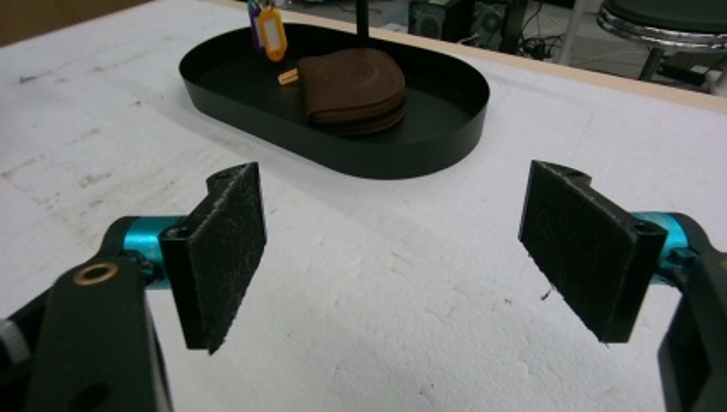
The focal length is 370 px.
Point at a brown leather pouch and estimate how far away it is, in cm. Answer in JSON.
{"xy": [357, 91], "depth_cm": 29.0}
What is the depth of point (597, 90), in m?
0.33
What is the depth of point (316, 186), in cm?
25.6
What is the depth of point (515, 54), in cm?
176.3
